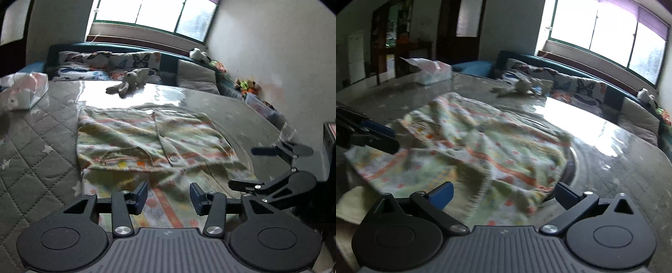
Find which of the patterned shirt near x=151, y=136 and the worktop near x=38, y=147 lies farther from the camera. Return JSON.
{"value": "patterned shirt"}
The spot at x=173, y=36 and the toy rabbit near x=128, y=82: which is further from the camera? Return JSON.
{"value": "spot at x=173, y=36"}
Checking: how far is the spot at x=225, y=63 from my camera right now, in m? Return JSON.
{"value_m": 2.12}
